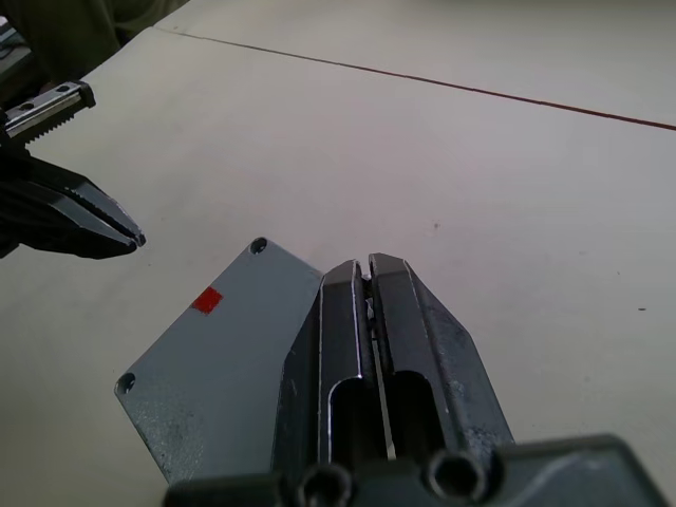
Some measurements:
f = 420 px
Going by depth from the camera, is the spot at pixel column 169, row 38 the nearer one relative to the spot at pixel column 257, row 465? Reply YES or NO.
NO
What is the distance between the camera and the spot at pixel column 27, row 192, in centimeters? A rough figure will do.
15
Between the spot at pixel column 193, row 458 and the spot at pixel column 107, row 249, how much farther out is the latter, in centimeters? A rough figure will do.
5
